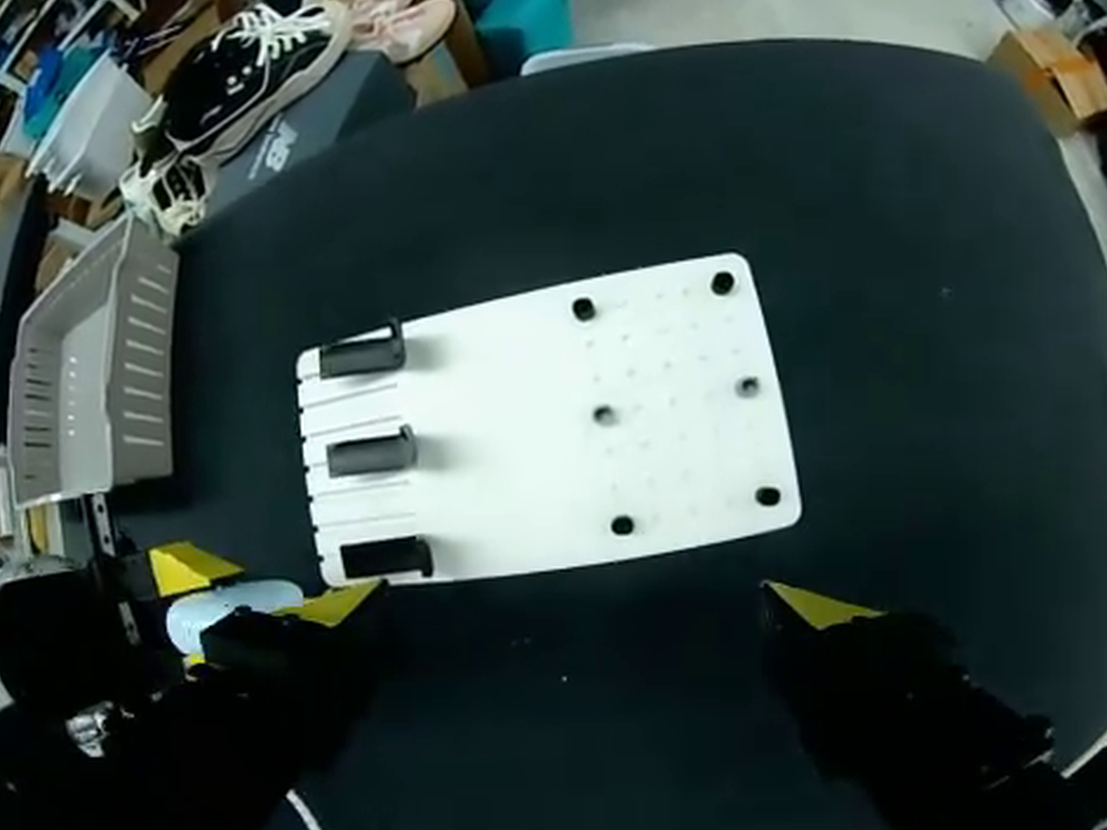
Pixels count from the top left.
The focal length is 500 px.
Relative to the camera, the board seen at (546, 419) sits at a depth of 27.6 centimetres.
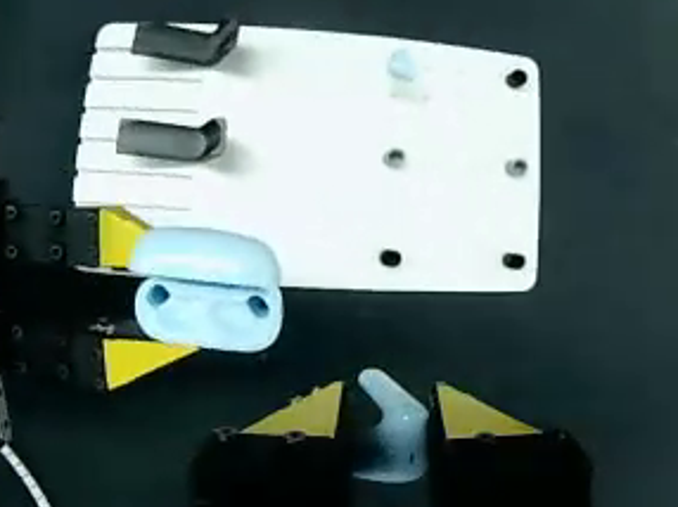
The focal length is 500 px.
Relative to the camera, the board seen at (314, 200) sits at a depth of 29.5 centimetres.
